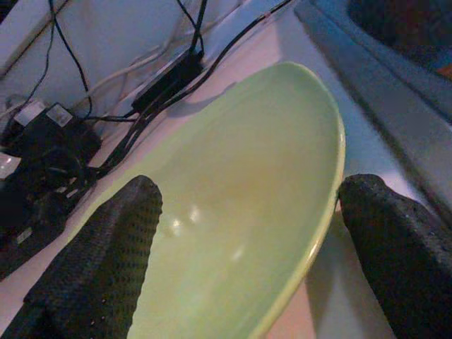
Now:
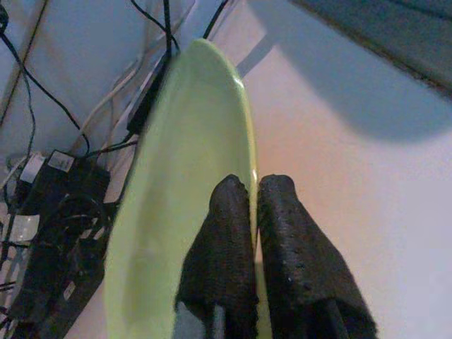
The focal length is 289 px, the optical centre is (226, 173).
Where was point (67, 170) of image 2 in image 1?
[62, 125]
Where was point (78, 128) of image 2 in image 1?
[86, 90]
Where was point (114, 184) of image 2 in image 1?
[102, 152]
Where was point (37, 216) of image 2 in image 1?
[19, 159]
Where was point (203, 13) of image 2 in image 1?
[235, 24]
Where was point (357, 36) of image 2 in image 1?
[350, 82]
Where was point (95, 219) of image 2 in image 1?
[74, 178]
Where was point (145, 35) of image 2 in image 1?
[176, 26]
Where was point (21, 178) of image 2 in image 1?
[15, 118]
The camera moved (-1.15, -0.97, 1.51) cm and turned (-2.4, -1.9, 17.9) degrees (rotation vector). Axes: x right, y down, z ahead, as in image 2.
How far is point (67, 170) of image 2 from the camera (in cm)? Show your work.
Match in image 1: (62, 125)
Lens distortion: small
Corrected for the turn = (62, 125) rotated by (2.4, 1.9, -17.9) degrees = (65, 164)
Disparity in y = 164 - 170 = -6 px, too small to triangulate
Depth by eye: about 48.6 cm
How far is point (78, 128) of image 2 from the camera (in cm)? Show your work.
Match in image 1: (86, 90)
Lens distortion: small
Corrected for the turn = (86, 90) rotated by (2.4, 1.9, -17.9) degrees = (76, 124)
Disparity in y = 124 - 128 = -4 px, too small to triangulate
Depth by eye: about 50.8 cm
